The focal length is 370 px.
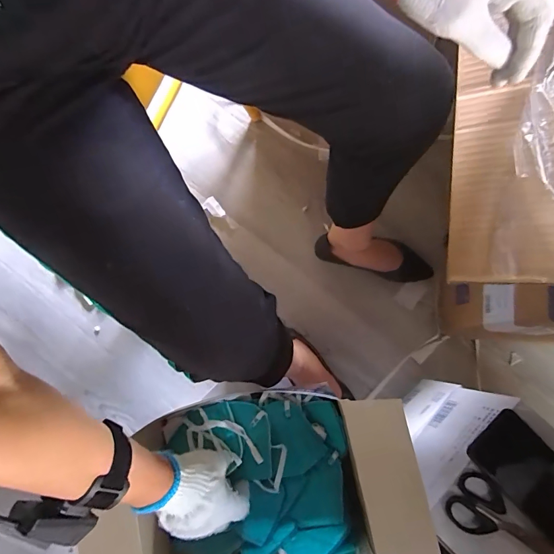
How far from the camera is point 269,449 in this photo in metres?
0.519

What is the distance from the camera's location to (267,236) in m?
0.870

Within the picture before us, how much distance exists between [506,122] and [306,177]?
1.870 feet

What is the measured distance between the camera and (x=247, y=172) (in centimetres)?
91.1

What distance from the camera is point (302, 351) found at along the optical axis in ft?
2.326

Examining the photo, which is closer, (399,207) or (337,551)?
(337,551)

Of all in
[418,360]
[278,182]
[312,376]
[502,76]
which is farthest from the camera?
[278,182]

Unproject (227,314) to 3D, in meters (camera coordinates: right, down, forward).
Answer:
(-0.048, 0.037, 0.366)

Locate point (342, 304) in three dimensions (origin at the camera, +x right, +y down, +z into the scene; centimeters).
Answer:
(14.8, 6.3, 83.0)

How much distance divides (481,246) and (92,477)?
1.273ft

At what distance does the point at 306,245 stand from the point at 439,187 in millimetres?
312

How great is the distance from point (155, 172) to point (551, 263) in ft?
1.219

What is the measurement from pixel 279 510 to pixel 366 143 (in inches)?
19.04

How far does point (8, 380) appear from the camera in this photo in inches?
10.57

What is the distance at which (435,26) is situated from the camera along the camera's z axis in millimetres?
292

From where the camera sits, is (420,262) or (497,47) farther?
(420,262)

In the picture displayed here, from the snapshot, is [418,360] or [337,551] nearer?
[337,551]

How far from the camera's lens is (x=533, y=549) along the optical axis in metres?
0.394

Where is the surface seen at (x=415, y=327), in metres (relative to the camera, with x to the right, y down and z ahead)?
(0.299, 0.109, 0.789)

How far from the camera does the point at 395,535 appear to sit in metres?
0.398

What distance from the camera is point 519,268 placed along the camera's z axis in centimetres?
31.3

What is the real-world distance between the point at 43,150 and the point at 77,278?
11.9 centimetres

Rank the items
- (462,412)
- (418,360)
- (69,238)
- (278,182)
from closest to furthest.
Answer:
1. (69,238)
2. (462,412)
3. (418,360)
4. (278,182)
